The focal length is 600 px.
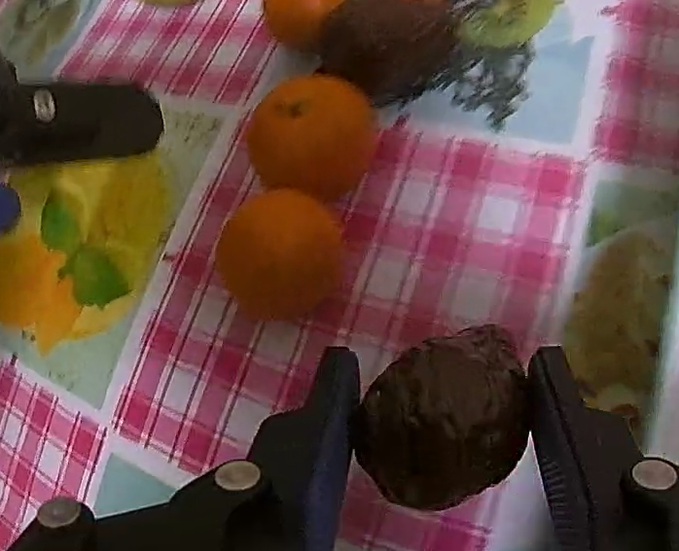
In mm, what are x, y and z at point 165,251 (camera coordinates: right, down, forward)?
(-60, -7, 200)

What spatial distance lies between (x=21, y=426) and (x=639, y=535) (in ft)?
0.682

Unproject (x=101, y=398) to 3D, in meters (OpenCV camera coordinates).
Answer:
(-0.082, 0.043, 0.190)

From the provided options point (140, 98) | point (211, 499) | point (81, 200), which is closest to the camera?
point (211, 499)

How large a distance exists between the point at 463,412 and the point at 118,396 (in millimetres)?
131

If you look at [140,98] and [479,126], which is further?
[479,126]

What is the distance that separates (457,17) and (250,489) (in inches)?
6.86

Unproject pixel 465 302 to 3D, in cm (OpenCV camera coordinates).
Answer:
(3.4, 0.8, 16.0)

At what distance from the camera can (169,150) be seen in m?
0.216

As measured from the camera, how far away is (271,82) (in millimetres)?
211

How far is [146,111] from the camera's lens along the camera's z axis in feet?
0.440

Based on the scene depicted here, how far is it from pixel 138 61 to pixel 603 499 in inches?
9.64

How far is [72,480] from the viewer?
18.3cm

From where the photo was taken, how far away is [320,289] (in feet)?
0.526

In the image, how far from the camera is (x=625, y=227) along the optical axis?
0.493 feet

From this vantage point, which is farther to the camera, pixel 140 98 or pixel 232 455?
pixel 232 455

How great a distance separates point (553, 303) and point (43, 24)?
0.991 feet

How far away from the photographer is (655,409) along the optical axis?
0.109 metres

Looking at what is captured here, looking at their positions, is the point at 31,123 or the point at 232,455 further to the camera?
the point at 232,455

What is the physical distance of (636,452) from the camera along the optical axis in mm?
79

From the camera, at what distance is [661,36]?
0.539ft

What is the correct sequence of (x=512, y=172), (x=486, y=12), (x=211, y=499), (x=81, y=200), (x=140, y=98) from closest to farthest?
(x=211, y=499), (x=140, y=98), (x=512, y=172), (x=486, y=12), (x=81, y=200)

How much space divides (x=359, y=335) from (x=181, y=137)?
106 millimetres
